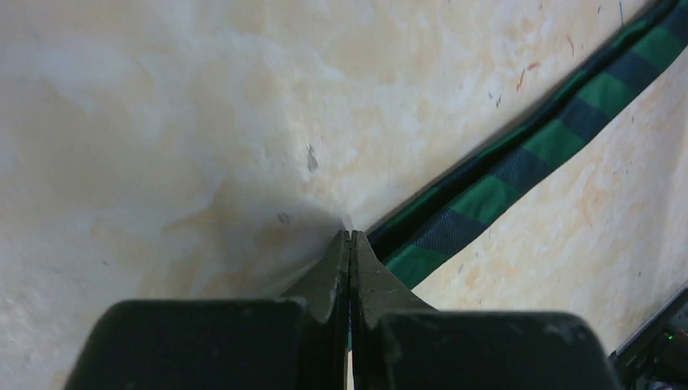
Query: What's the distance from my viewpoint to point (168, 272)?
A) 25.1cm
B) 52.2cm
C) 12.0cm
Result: C)
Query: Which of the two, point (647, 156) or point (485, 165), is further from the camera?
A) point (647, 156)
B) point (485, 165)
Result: A)
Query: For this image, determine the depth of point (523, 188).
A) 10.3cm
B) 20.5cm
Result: B)
